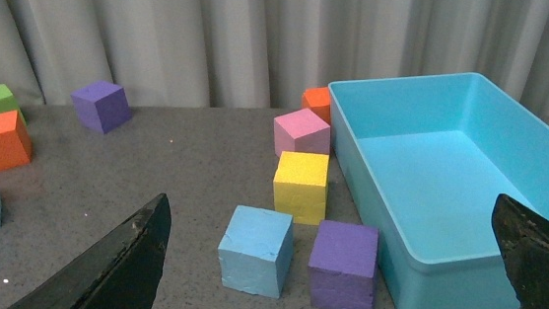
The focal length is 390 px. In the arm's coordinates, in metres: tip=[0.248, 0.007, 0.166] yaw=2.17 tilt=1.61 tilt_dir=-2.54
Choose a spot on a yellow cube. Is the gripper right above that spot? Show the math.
Yellow cube: at (301, 181)
Going straight down, the gripper lands: below the image
Gap right in the image: about -0.004 m
Gap up in the image: about 0.279 m
Image right, in the arm's axes = (cos(yaw), sin(yaw)) = (cos(2.17), sin(2.17)) = (-0.564, 0.826)
Image up, in the arm's axes = (-sin(yaw), cos(yaw)) = (-0.826, -0.564)
Move = gap right * image right + gap up * image up = -0.004 * (-0.564, 0.826) + 0.279 * (-0.826, -0.564) = (-0.228, -0.161) m
Goal = tip + move = (0.248, 0.007) + (-0.228, -0.161) = (0.020, -0.154) m
Length of the move = sqrt((-0.228)^2 + (-0.161)^2) = 0.279 m
Lined up (within 0.02 m)? 0.279 >= 0.02, so no
